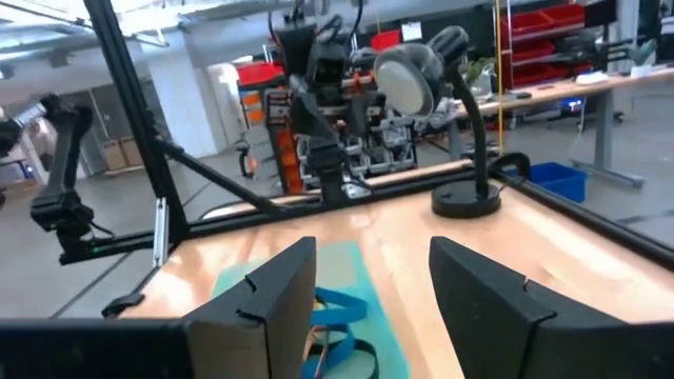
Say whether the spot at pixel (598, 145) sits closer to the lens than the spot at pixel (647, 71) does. no
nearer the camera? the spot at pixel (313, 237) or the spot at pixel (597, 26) the spot at pixel (313, 237)
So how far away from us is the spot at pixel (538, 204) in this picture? 0.60 metres
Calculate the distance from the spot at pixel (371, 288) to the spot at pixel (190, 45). 5.66 metres
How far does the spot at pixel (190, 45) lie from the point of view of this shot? 5.09 metres
